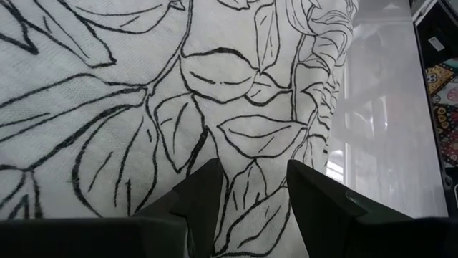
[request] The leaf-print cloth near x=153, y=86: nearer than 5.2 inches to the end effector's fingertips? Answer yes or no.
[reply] Yes.
